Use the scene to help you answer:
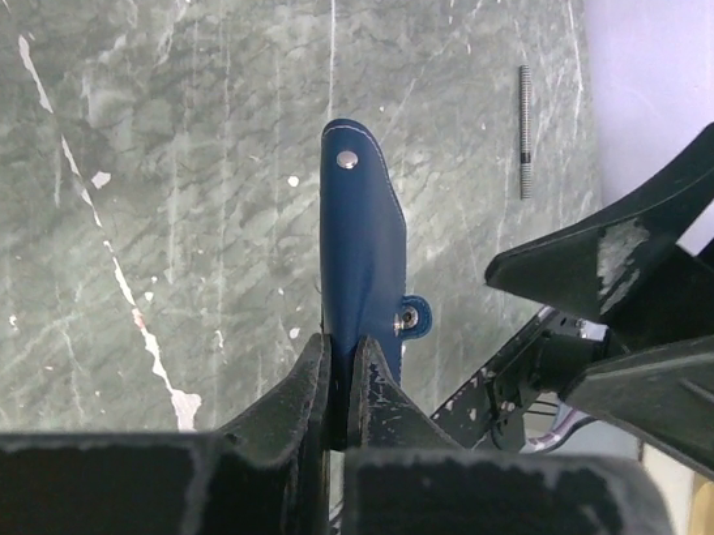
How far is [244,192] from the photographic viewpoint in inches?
11.67

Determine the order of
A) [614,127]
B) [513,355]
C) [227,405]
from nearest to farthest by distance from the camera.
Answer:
[227,405], [513,355], [614,127]

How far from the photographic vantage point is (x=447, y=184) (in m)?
0.43

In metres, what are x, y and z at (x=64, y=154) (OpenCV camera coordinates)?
(-0.131, -0.050, 0.232)

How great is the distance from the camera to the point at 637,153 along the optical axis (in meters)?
0.67

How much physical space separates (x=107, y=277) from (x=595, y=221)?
0.731 ft

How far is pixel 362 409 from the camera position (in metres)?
0.09

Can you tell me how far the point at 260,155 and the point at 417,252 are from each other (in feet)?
0.52

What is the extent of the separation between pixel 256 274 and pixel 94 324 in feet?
0.30

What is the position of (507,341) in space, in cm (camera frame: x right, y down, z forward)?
(15.3, 7.5, 51.3)

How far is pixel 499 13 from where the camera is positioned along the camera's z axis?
18.66 inches

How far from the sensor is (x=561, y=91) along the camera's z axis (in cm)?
57.3

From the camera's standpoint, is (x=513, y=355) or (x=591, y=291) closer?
(x=591, y=291)

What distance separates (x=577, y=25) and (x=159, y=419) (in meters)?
0.60

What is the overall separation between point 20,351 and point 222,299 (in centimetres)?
9.9

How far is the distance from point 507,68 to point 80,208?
1.320 ft

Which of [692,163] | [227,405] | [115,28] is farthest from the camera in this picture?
[227,405]

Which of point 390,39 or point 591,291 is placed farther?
point 390,39

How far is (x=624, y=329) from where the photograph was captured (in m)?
0.23

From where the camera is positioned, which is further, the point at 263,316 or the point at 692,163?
the point at 263,316

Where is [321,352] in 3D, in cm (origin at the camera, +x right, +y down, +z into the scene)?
(-0.9, 2.1, 12.5)

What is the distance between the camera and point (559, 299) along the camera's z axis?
8.79 inches

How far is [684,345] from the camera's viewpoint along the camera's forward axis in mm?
153
